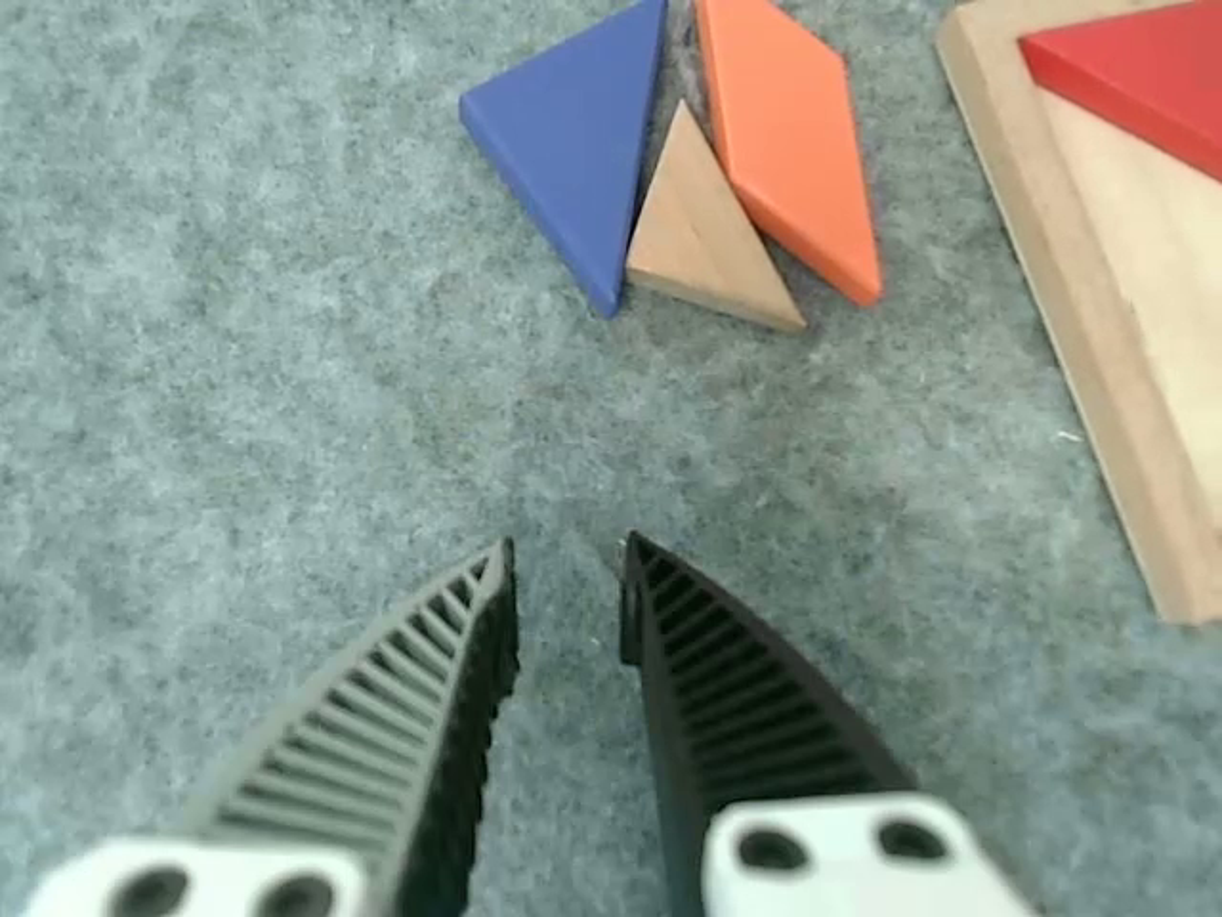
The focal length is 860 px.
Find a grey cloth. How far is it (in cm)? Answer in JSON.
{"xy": [231, 381], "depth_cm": 15.6}
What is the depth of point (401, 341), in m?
0.158
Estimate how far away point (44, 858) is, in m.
0.138
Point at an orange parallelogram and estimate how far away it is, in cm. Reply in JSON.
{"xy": [787, 144], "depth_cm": 15.7}
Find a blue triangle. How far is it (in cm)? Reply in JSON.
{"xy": [575, 132], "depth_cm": 15.7}
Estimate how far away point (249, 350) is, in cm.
15.7
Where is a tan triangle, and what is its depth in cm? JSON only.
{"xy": [697, 239], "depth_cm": 15.1}
